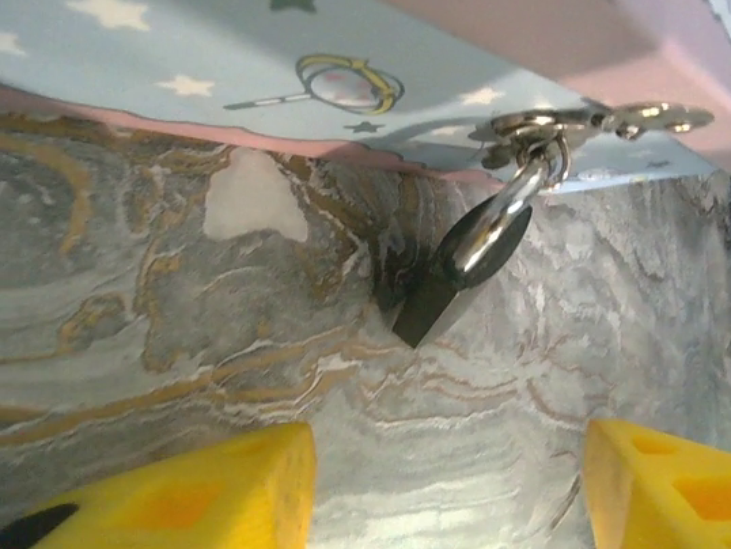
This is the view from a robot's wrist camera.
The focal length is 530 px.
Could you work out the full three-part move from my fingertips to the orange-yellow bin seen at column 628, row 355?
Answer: I can't find the orange-yellow bin in this picture.
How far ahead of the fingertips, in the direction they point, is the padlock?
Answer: 2.5 cm forward.
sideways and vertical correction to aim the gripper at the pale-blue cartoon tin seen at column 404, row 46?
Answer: Go 0.5 cm left and 6.6 cm up.
